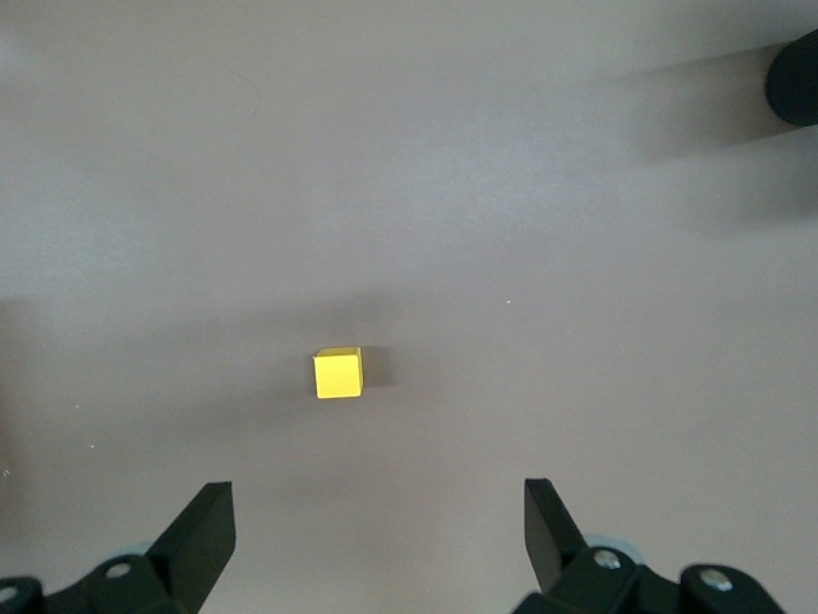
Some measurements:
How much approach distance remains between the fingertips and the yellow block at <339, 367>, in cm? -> Around 39.8 centimetres forward.
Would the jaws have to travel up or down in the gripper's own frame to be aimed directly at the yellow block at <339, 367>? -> Move down.
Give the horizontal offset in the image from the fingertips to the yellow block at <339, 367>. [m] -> 0.068 metres to the left or so.
